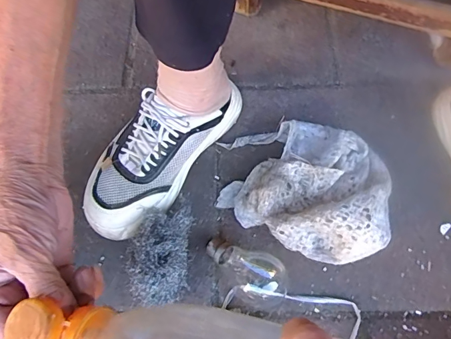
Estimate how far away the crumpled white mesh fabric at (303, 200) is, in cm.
46.5
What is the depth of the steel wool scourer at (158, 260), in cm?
43.7
